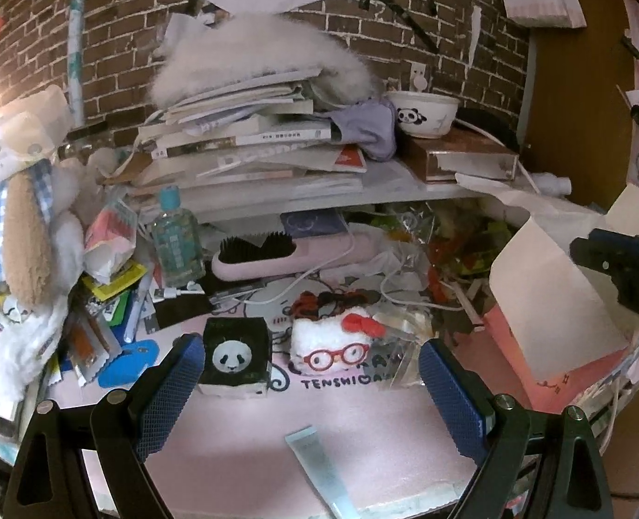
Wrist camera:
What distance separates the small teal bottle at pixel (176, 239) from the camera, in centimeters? 27.9 centimetres.
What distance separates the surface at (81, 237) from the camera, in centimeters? 22.2 centimetres.
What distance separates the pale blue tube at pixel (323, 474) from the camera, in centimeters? 15.2 centimetres.
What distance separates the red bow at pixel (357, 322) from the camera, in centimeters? 21.5 centimetres.
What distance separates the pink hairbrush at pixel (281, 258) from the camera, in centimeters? 30.9 centimetres.
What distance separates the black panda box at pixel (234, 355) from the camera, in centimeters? 21.7 centimetres.
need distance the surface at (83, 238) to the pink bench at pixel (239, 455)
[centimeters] 26.1 centimetres.
